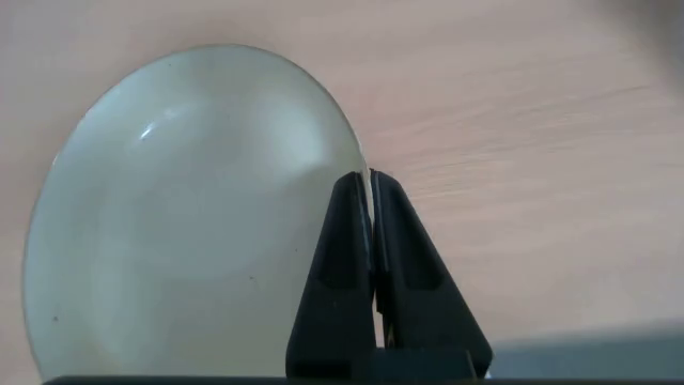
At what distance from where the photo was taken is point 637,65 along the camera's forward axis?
0.189 metres

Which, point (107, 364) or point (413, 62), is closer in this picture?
point (107, 364)

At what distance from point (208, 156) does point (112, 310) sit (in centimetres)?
8.0

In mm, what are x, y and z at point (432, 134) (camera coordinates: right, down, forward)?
(49, -30, 185)

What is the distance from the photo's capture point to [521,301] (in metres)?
0.154

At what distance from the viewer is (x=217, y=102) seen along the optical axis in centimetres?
17.2

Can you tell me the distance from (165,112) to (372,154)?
106 millimetres

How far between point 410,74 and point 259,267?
0.133m

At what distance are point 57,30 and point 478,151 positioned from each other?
283mm

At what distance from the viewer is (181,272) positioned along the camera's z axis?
0.161 metres

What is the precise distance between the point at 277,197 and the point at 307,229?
0.021 metres

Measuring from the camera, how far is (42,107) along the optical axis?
0.215m

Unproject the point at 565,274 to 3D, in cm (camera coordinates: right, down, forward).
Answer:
(10.1, 3.7, 15.6)

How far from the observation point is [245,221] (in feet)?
0.541

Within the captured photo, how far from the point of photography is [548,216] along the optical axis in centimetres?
16.5

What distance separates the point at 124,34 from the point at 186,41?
0.151 ft

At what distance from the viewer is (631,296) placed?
0.497 ft

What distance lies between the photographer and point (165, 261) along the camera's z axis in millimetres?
162

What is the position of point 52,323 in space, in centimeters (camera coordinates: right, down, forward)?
(-11.7, 5.4, 14.2)
